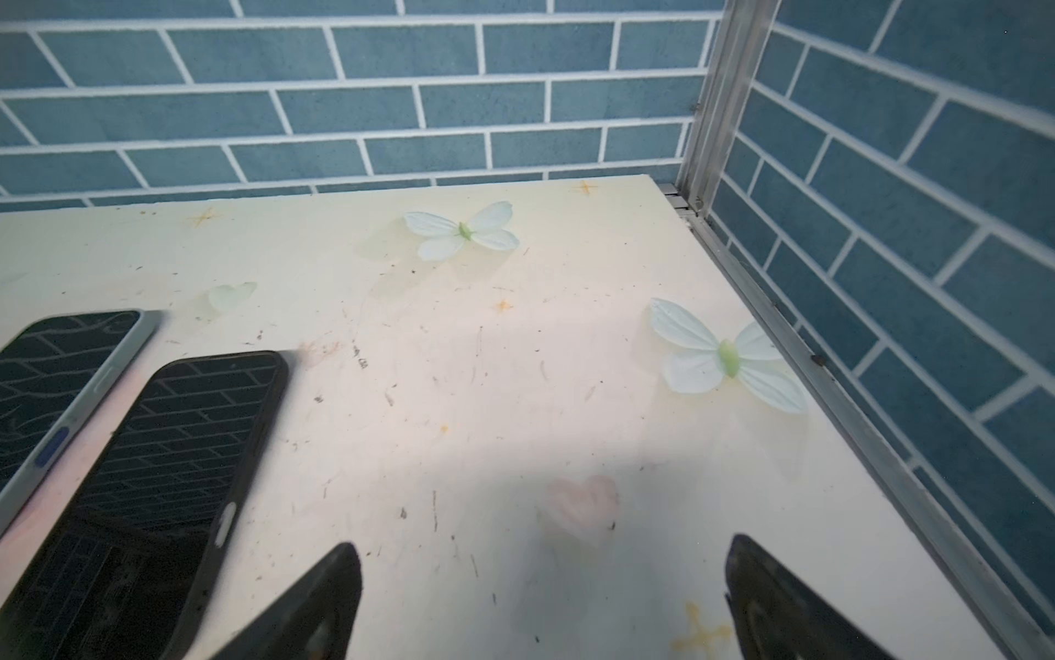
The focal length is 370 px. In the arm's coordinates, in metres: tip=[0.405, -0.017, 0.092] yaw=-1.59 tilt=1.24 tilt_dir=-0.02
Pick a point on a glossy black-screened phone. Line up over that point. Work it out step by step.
Glossy black-screened phone: pixel (111, 592)
Spot straight below the gripper: (532, 628)
Error right in the picture ≈ -0.177 m
Error up in the picture ≈ 0.013 m
Picture right, in the arm's axes = (cos(yaw), sin(yaw)) = (cos(-1.59), sin(-1.59)) = (-0.019, -1.000)
Picture up, in the arm's axes = (-sin(yaw), cos(yaw)) = (1.000, -0.019)
Move = error right × picture right + error up × picture up = -0.177 × (-0.019, -1.000) + 0.013 × (1.000, -0.019) = (0.016, 0.177) m
New position = tip + move = (0.405, -0.017) + (0.016, 0.177) = (0.421, 0.160) m
Length of the move = √(0.016² + 0.177²) = 0.178 m
Lined up before moving (within 0.02 m)? 0.178 ≥ 0.02, so no
